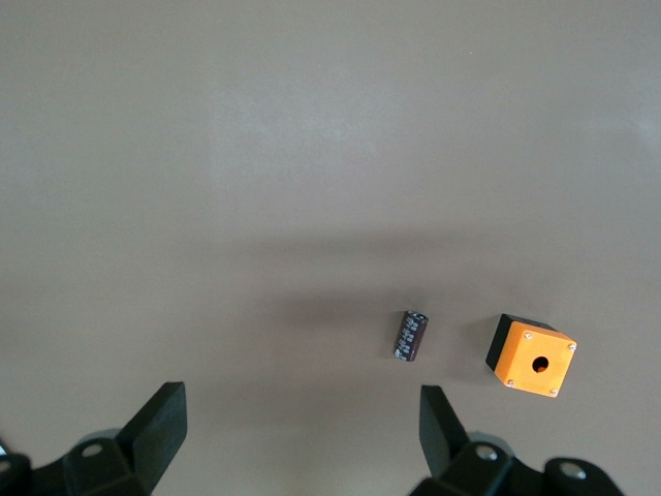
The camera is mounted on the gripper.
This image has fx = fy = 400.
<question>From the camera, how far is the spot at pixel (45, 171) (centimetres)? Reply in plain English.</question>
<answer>From where the picture was taken, the spot at pixel (45, 171) is about 50.1 centimetres away.</answer>
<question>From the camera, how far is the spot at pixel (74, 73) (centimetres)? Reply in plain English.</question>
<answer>From where the picture was taken, the spot at pixel (74, 73) is about 48.0 centimetres away.</answer>
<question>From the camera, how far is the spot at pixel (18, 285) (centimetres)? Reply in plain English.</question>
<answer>From where the picture was taken, the spot at pixel (18, 285) is about 52.7 centimetres away.</answer>
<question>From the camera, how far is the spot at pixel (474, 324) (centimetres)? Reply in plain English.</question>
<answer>From where the picture was taken, the spot at pixel (474, 324) is about 54.9 centimetres away.</answer>
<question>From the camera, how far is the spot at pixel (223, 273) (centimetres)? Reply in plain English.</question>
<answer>From where the picture was taken, the spot at pixel (223, 273) is about 52.9 centimetres away.</answer>
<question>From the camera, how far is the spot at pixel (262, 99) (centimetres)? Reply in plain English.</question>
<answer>From where the picture was taken, the spot at pixel (262, 99) is about 49.0 centimetres away.</answer>
